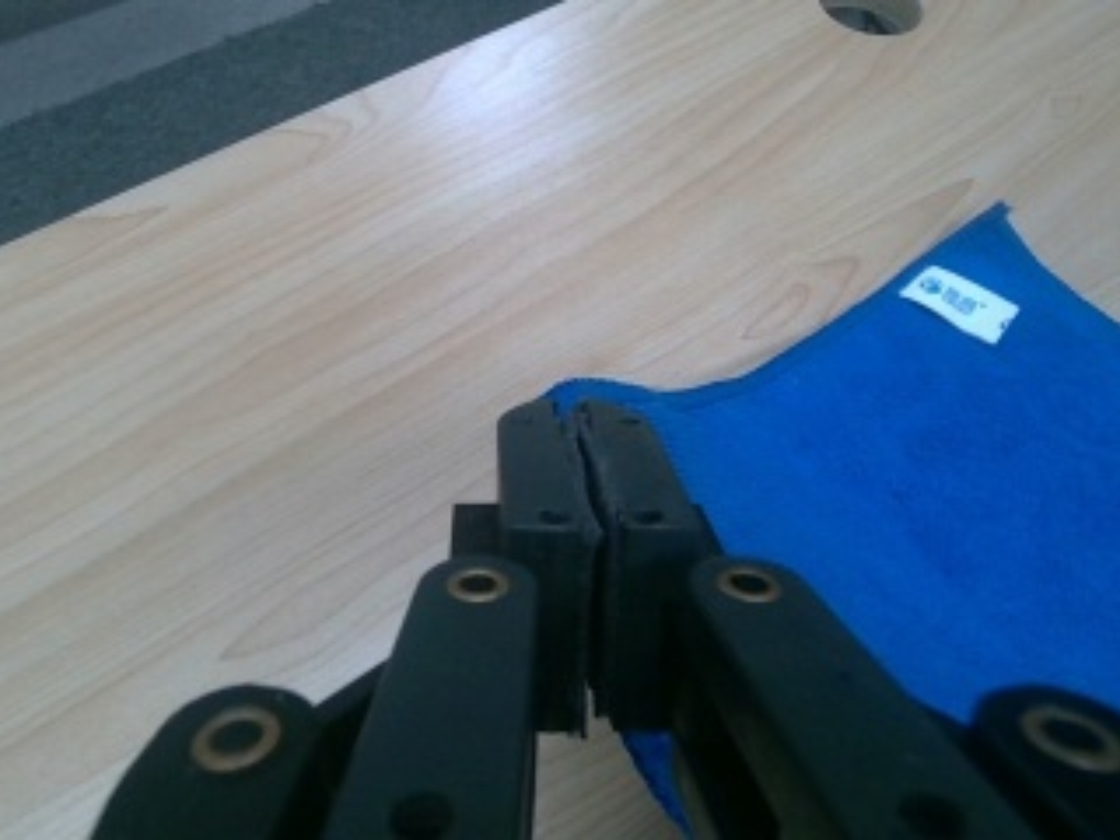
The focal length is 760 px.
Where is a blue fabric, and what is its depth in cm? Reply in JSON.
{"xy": [988, 484], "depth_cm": 23.5}
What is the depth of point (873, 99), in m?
0.329
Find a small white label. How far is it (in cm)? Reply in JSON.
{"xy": [950, 295], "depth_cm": 27.4}
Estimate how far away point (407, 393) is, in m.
0.250
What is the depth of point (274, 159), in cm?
30.3
